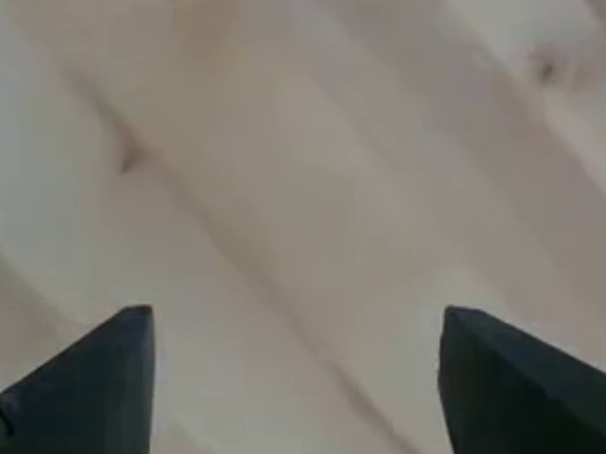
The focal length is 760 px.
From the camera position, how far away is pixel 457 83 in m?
0.215

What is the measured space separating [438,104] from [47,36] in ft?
0.350

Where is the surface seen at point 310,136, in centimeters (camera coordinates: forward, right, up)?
(20.7, 0.1, 2.4)

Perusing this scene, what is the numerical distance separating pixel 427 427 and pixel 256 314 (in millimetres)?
60

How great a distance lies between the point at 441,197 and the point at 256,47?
0.217 ft

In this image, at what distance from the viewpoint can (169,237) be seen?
201 mm

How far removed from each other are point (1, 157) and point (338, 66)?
9.2 cm

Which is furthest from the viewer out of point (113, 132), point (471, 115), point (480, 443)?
point (471, 115)

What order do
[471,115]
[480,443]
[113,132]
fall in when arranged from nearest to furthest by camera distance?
[480,443]
[113,132]
[471,115]

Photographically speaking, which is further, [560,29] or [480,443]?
[560,29]

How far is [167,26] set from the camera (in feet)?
0.643

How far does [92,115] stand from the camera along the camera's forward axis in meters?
0.193

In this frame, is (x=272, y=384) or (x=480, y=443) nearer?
(x=480, y=443)

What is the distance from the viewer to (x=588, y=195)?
0.227 meters

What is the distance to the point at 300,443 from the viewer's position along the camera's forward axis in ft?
0.701

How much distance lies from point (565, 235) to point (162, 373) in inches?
4.78

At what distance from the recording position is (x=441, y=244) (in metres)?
0.218

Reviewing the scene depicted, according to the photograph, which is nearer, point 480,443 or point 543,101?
point 480,443

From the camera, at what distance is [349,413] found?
216 millimetres

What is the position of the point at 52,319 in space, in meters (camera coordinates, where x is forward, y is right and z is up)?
(0.196, -0.066, -0.024)

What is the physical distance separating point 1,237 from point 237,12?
85mm

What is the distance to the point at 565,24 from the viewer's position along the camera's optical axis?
22.1 cm

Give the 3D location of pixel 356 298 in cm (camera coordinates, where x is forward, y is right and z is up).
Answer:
(21.4, 1.4, -2.0)
